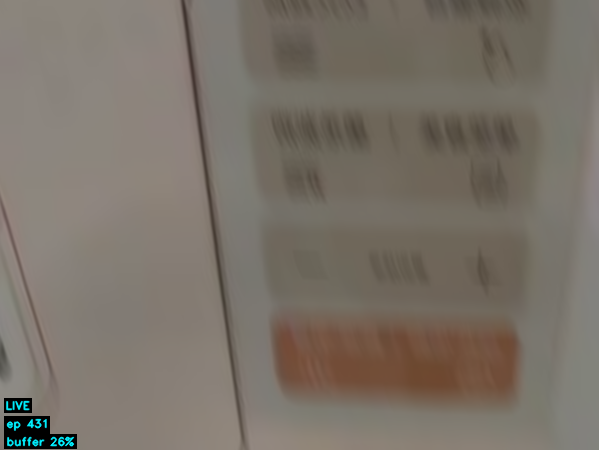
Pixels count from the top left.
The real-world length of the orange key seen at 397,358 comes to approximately 0.058m.
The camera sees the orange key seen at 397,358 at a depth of 0.177m.
